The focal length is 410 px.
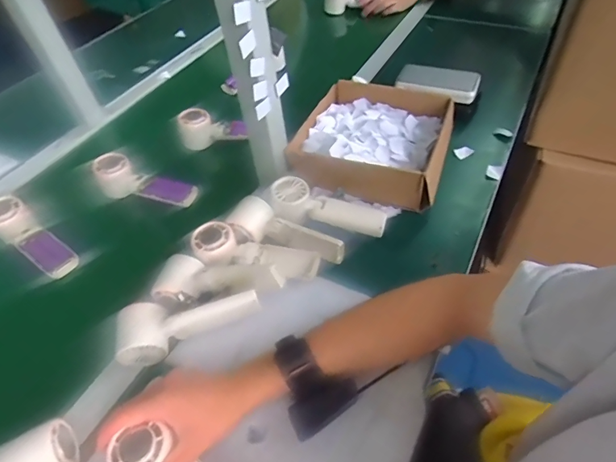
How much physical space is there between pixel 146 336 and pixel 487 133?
1.975 feet

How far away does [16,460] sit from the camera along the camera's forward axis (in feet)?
1.228

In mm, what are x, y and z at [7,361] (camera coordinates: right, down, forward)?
(-492, 214, 672)

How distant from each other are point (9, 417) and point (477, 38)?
4.030ft

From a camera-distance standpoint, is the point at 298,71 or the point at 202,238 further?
the point at 298,71

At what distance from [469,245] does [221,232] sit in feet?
1.114

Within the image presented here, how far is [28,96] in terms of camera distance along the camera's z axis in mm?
737

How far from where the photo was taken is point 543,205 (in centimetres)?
83.3

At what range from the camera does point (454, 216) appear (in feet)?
1.960

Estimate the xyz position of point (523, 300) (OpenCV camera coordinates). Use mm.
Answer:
(170, 55, 320)

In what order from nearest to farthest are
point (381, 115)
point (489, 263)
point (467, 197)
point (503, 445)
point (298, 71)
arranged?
point (503, 445), point (467, 197), point (381, 115), point (489, 263), point (298, 71)

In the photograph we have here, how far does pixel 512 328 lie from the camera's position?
0.326m

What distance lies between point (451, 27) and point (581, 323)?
0.920 m

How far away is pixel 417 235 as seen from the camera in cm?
56.1

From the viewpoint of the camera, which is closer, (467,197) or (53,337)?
(467,197)

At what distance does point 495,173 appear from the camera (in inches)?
24.49

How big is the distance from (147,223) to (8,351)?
304mm

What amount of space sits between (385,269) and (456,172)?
224 millimetres

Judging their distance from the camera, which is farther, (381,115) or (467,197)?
(381,115)

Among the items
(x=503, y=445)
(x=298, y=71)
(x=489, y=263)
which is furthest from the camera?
(x=298, y=71)

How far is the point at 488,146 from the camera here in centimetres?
66.8

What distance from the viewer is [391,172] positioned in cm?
55.4

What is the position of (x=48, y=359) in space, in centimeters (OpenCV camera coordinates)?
(-44.6, 22.0, 70.5)
